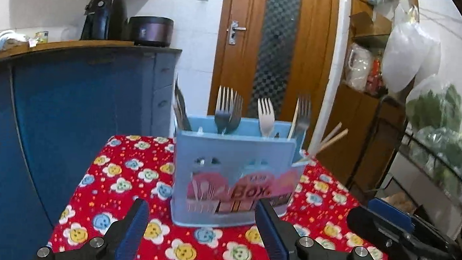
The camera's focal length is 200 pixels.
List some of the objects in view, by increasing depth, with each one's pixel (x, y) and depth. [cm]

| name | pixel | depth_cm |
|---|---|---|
| blue plastic cutlery box | [219, 180] | 23.7 |
| metal fork | [235, 117] | 26.0 |
| metal fork | [225, 99] | 26.1 |
| metal fork | [303, 121] | 27.5 |
| metal fork | [266, 117] | 28.0 |
| blue kitchen cabinet | [68, 106] | 50.8 |

